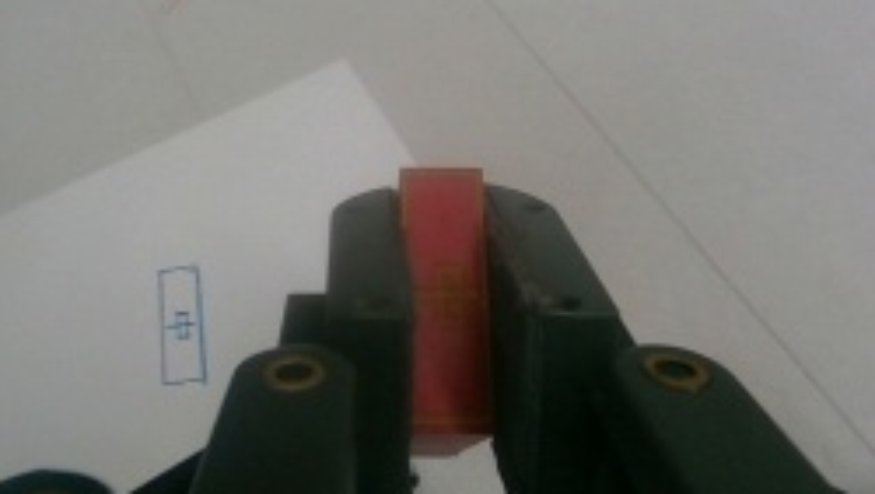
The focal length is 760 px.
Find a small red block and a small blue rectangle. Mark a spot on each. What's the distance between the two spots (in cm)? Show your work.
Small red block: at (446, 299), depth ≈ 9.4 cm
Small blue rectangle: at (180, 324), depth ≈ 18.4 cm
Gap across the image ≈ 5.8 cm
Depth gap = 18.4 - 9.4 = 9.0 cm
Straight-line distance = √(gap across the image² + depth gap²) = √(5.8² + 9.0²) = 10.7 cm
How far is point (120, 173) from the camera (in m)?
0.207
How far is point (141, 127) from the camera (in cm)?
21.4
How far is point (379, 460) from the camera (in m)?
0.078
